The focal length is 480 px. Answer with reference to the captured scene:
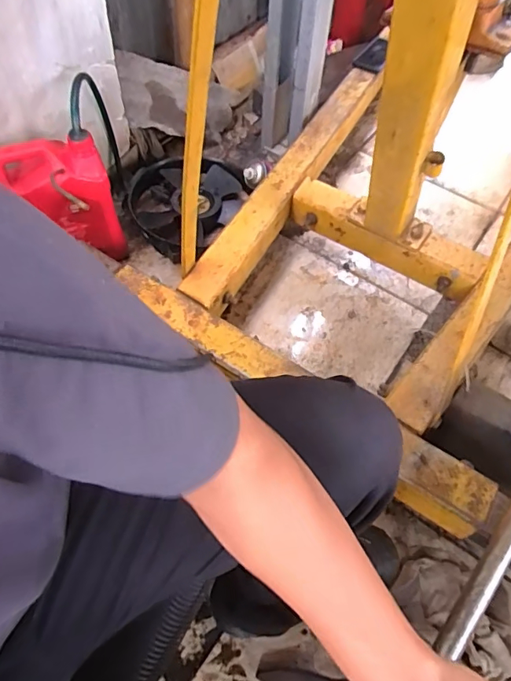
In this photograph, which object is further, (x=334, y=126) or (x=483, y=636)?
(x=334, y=126)

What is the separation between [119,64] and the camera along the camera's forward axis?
3.435 feet

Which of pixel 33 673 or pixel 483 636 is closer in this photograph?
pixel 33 673

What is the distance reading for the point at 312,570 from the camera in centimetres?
31.9

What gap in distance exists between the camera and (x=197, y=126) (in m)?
0.583

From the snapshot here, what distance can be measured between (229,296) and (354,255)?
37.8cm

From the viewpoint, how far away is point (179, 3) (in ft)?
3.541

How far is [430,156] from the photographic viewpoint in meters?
0.731

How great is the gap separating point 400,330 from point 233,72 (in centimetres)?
90.6

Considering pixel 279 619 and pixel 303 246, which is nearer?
pixel 279 619

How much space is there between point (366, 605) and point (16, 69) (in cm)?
91.1

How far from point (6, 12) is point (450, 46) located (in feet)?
2.196

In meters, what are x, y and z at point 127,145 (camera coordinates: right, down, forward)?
(-0.298, -0.456, 1.122)

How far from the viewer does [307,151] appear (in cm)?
104.9

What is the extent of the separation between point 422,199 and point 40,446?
1.234m

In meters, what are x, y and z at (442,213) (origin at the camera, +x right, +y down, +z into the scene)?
(0.471, -0.319, 1.209)

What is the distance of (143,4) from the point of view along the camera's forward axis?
1076 mm

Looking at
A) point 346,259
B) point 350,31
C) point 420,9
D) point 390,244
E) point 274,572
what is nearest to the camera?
point 274,572

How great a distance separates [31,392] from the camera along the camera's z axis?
0.189 metres

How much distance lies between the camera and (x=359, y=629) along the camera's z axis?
31.3 centimetres

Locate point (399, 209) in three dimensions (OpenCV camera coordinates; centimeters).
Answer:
(24.8, -22.5, 82.7)

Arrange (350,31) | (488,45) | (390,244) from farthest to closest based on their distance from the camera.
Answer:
(350,31) → (390,244) → (488,45)

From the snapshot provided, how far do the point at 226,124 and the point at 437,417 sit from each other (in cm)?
96.6
